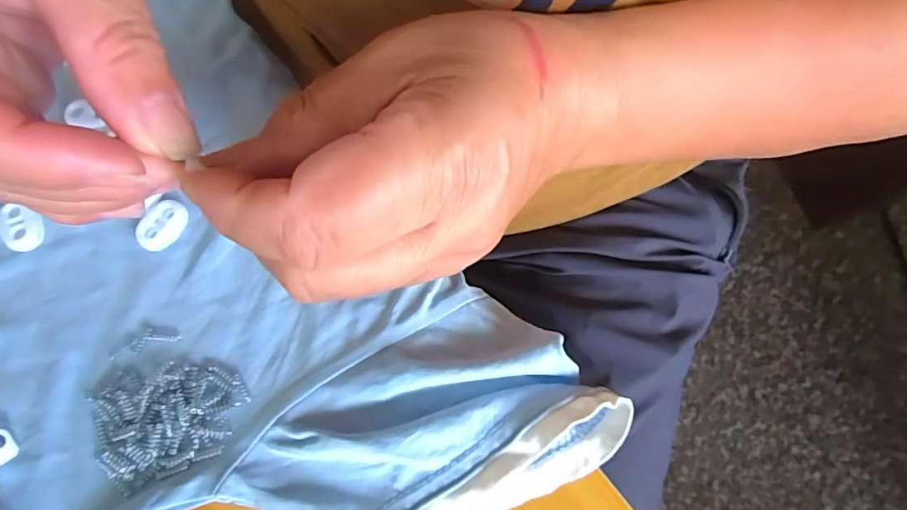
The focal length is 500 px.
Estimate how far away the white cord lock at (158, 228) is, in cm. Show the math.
Edge pixels: (136, 225), (187, 225)
Actual span ≈ 2.1 cm
Span in pixels = 187 − 136 = 51 px
Distance from the camera = focal length × actual span / span in pixels = 500 × 2.1 / 51 = 20.6 cm
